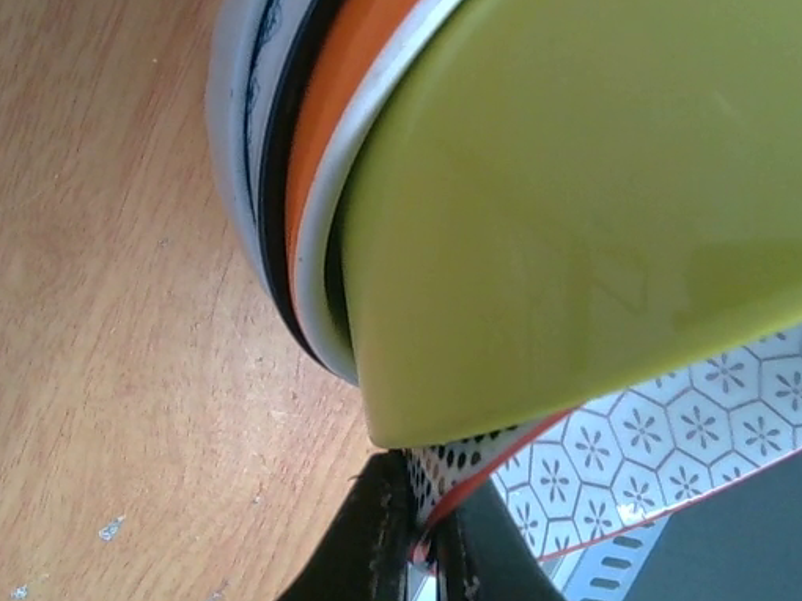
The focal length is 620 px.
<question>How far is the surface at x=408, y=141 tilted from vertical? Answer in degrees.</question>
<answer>27</answer>
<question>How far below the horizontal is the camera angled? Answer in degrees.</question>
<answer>61</answer>
